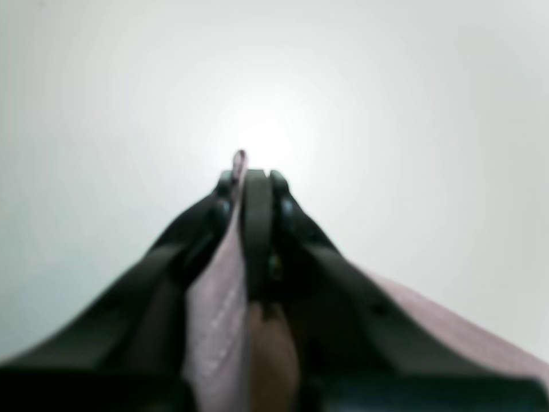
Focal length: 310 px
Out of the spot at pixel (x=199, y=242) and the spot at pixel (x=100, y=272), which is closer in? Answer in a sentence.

Of the two, the spot at pixel (x=199, y=242) and the spot at pixel (x=100, y=272), the one nearest the camera is the spot at pixel (x=199, y=242).

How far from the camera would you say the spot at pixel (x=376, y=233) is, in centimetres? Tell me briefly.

The spot at pixel (x=376, y=233) sits 13.7 centimeters from the camera.

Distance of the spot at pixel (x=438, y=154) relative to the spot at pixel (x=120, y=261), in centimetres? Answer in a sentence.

The Euclidean distance from the spot at pixel (x=120, y=261) to the spot at pixel (x=438, y=154) measures 14.7 centimeters.

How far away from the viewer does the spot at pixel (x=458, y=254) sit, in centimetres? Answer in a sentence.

The spot at pixel (x=458, y=254) lies at roughly 14.4 centimeters from the camera.

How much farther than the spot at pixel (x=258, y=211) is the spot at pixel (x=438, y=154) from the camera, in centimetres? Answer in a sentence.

How much farther the spot at pixel (x=438, y=154) is than the spot at pixel (x=258, y=211) from the camera: 5.3 centimeters.

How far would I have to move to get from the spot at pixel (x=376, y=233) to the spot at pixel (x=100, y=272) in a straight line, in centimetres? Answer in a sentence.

The straight-line distance between the spot at pixel (x=376, y=233) and the spot at pixel (x=100, y=272) is 11.1 centimeters.

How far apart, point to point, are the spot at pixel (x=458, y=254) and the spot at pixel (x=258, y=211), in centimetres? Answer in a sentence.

distance from the spot at pixel (x=458, y=254) to the spot at pixel (x=258, y=211) is roughly 9.8 centimeters

